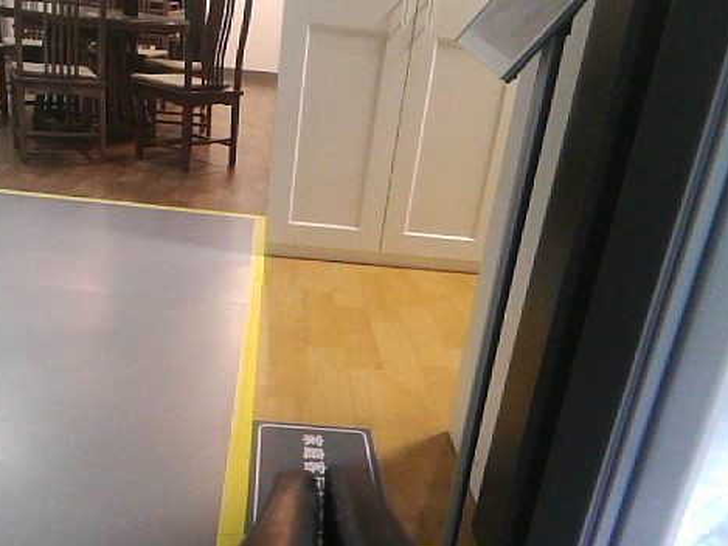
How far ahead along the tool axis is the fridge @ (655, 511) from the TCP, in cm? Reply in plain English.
Along the tool axis, the fridge @ (655, 511) sits beyond the tool tip by 30.5 cm.
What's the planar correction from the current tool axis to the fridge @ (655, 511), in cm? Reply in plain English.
The in-plane displacement from the gripper axis to the fridge @ (655, 511) amounts to 21.7 cm right and 20.5 cm down.
